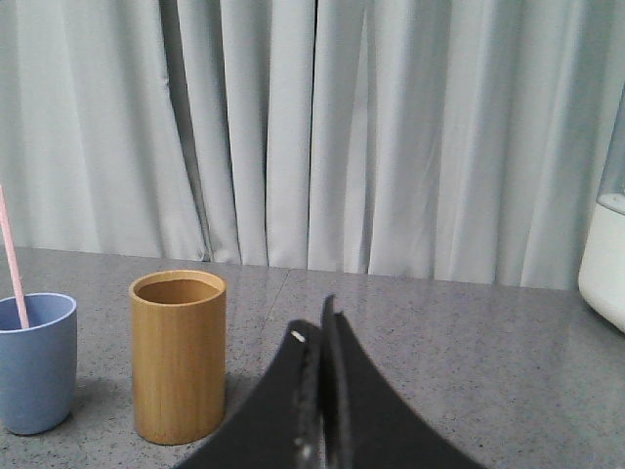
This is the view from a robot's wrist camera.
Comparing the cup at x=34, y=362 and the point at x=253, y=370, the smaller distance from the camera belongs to the cup at x=34, y=362.
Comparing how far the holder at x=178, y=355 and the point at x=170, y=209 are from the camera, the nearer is the holder at x=178, y=355.
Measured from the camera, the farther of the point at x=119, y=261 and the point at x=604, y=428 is the point at x=119, y=261.
